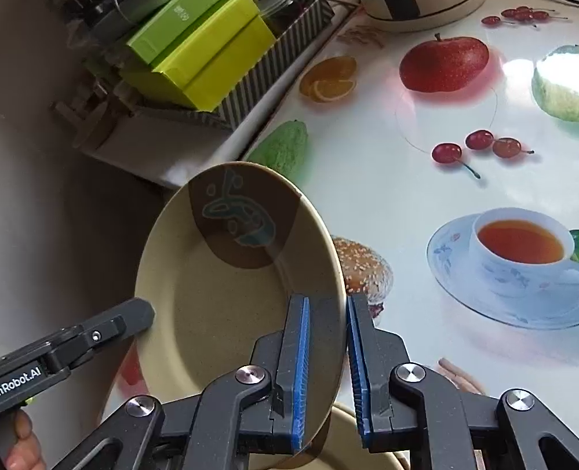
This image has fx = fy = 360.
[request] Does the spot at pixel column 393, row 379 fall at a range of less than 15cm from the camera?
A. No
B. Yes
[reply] B
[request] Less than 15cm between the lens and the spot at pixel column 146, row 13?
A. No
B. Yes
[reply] A
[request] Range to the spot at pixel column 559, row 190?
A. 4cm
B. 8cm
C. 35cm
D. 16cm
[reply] D
